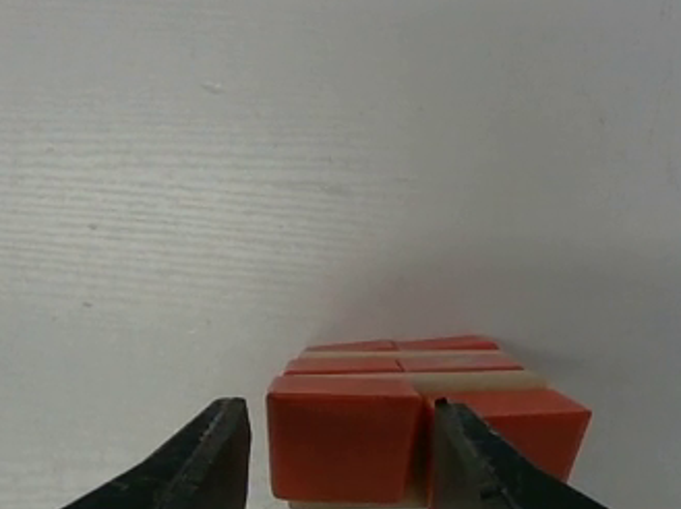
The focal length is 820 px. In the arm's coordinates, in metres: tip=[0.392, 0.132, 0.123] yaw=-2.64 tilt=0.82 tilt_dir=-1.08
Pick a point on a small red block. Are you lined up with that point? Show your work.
Small red block: at (340, 431)
Where the gripper would land if it went straight down: (336, 410)
Error right in the picture ~ 0.000 m
Error up in the picture ~ -0.004 m
Picture right, in the arm's axes = (cos(yaw), sin(yaw)) = (cos(-2.64), sin(-2.64)) = (-0.877, -0.481)
Picture up, in the arm's axes = (-sin(yaw), cos(yaw)) = (0.481, -0.877)
Move = error right * picture right + error up * picture up = 0.000 * (-0.877, -0.481) + (-0.004) * (0.481, -0.877) = (-0.002, 0.004) m
Goal = tip + move = (0.392, 0.132) + (-0.002, 0.004) = (0.390, 0.136) m
Length of the move = sqrt((-0.002)**2 + 0.004**2) = 0.004 m
Lined up (within 0.02 m)? 0.004 < 0.02, so yes
